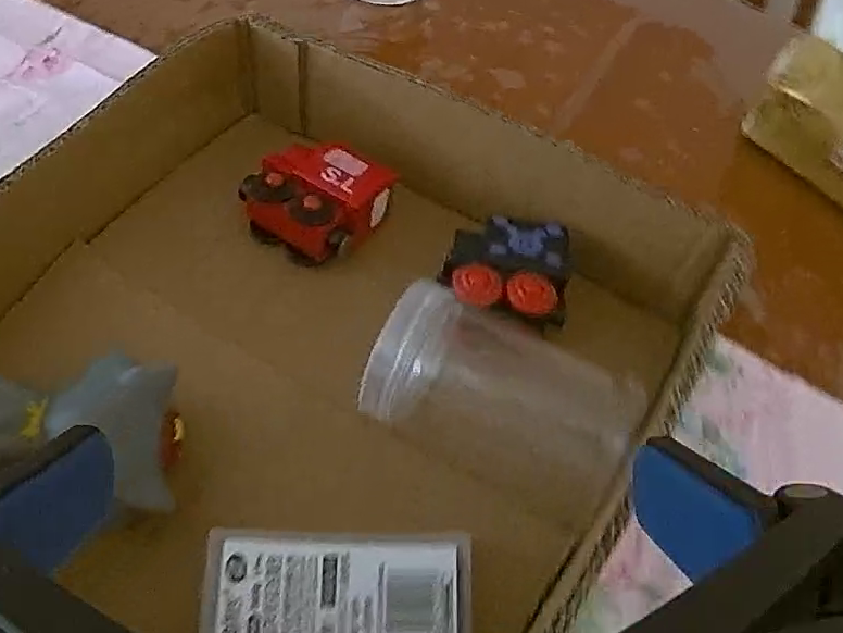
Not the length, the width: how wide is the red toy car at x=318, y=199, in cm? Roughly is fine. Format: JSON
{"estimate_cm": 6}
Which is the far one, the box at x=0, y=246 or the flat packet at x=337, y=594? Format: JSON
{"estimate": "box"}
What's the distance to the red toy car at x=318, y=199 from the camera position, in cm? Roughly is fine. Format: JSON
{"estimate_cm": 33}
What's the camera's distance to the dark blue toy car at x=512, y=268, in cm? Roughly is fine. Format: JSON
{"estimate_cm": 31}
